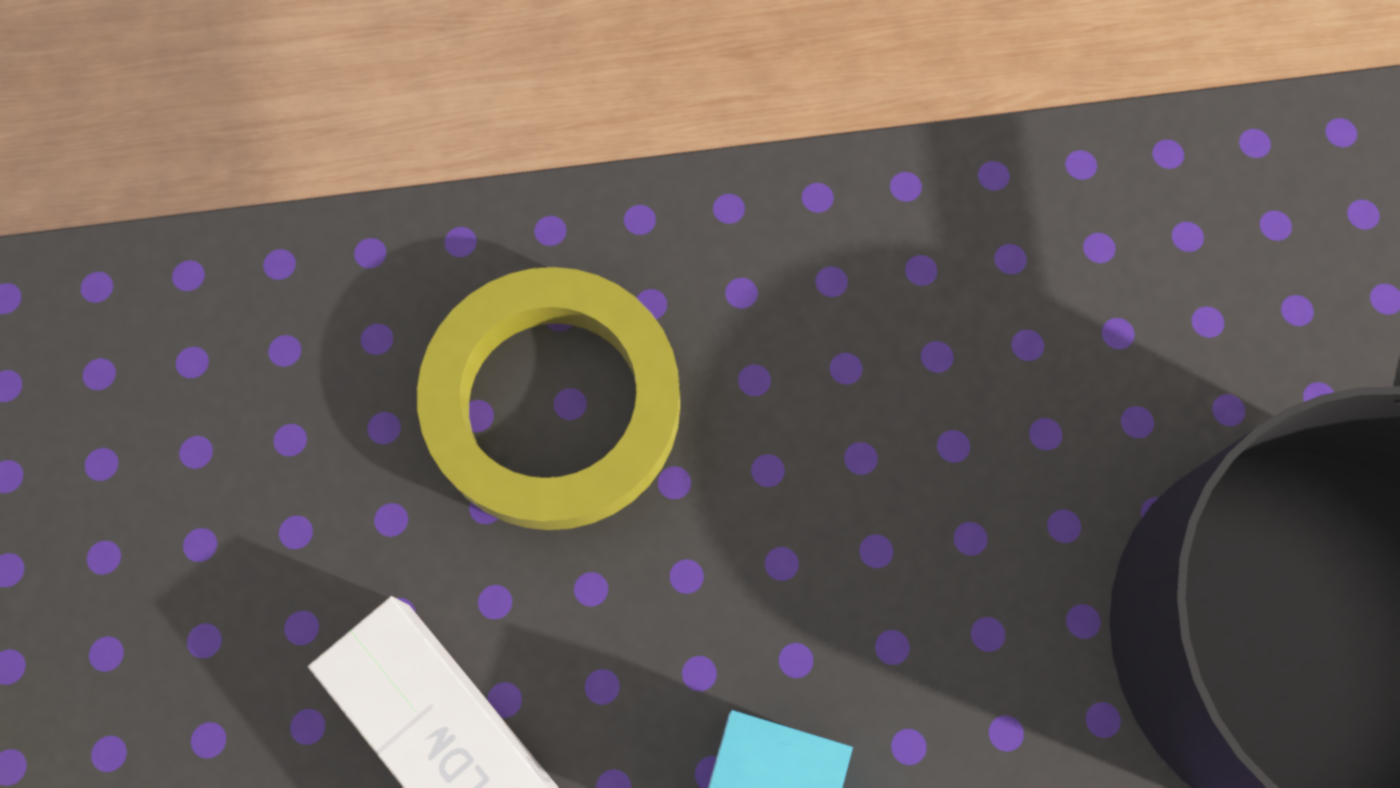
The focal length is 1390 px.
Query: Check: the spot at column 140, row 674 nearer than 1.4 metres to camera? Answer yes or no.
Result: yes
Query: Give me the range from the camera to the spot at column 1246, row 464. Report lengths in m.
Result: 0.610 metres
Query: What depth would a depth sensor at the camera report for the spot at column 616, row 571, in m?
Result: 0.602 metres
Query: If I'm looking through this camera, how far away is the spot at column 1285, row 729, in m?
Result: 0.582 metres
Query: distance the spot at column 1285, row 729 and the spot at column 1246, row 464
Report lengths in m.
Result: 0.113 metres
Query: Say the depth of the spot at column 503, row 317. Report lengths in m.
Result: 0.606 metres
